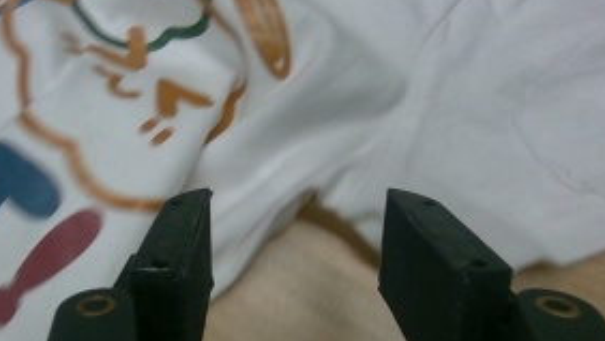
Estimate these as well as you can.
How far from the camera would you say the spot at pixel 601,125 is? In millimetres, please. 171
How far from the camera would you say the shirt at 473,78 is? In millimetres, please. 173
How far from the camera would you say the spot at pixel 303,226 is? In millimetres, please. 143
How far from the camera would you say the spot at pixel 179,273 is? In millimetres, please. 68
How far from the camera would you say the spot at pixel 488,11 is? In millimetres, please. 186
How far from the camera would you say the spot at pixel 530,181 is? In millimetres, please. 159
